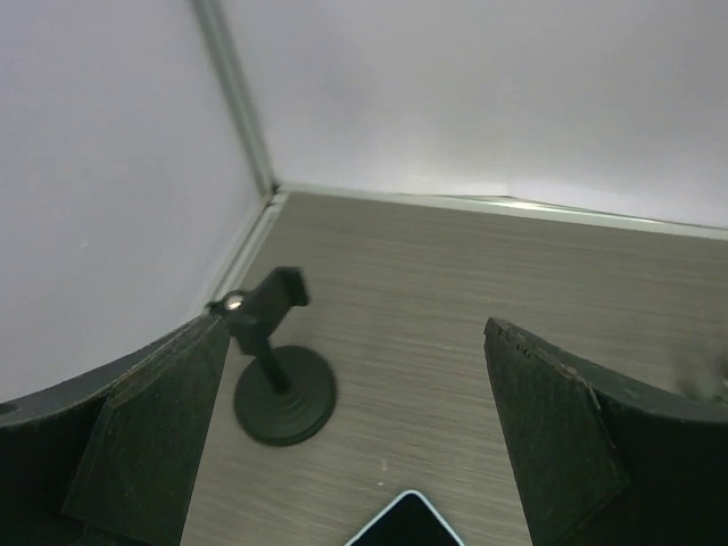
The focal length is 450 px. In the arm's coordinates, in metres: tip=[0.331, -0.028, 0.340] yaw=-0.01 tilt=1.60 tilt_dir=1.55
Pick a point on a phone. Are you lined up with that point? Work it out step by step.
Phone: pixel (411, 520)
Where the gripper would land if lowered vertically: (388, 538)
Gap right in the picture ≈ 0.021 m
Gap up in the picture ≈ 0.012 m
Picture right, in the arm's axes = (cos(yaw), sin(yaw)) = (cos(-0.01), sin(-0.01)) = (1.000, -0.010)
Picture up, in the arm's axes = (-sin(yaw), cos(yaw)) = (0.010, 1.000)
Move = gap right × picture right + gap up × picture up = 0.021 × (1.000, -0.010) + 0.012 × (0.010, 1.000) = (0.021, 0.012) m
Goal = tip + move = (0.331, -0.028) + (0.021, 0.012) = (0.352, -0.016) m
Distance to move = √(0.021² + 0.012²) = 0.024 m
Lined up (within 0.02 m)? 0.024 ≥ 0.02, so no
